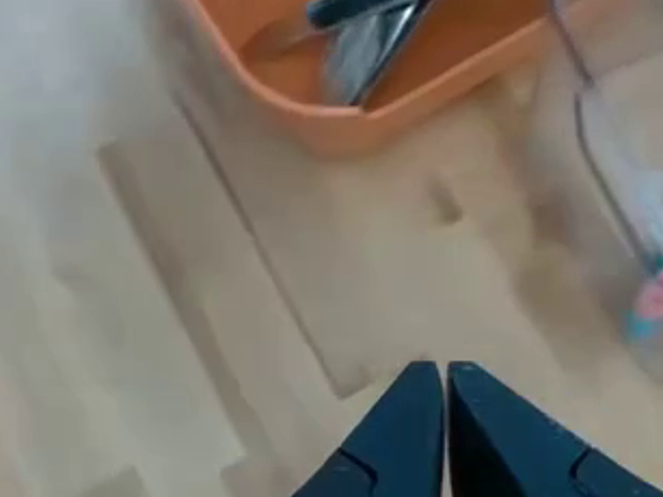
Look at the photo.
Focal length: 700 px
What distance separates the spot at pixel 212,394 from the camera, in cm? Roughly 30cm.
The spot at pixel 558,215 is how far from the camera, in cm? I'd estimate 31cm.
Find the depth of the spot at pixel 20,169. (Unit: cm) 34cm, roughly.
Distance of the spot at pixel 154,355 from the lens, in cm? 31cm.
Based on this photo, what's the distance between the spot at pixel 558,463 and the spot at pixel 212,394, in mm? Around 246mm, point to point.
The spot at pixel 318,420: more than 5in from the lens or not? Yes
